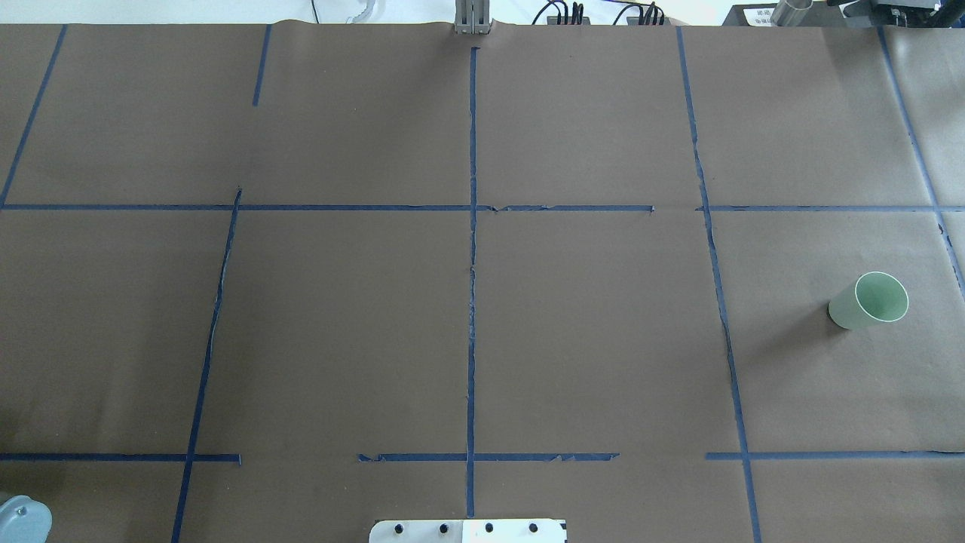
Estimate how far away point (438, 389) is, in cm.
78.9
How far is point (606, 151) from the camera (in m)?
0.937
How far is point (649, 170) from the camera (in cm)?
92.8
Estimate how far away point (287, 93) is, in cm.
97.5
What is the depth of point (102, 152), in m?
0.931
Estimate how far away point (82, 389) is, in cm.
78.7
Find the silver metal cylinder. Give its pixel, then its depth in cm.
(788, 13), 107.7 cm
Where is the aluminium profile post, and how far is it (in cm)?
(471, 17), 99.3 cm
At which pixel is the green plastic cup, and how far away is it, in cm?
(876, 296), 80.3 cm
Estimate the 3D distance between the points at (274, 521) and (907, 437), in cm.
91.8
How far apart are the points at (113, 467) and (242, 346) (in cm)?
23.1
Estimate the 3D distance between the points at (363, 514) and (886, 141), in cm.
109.0
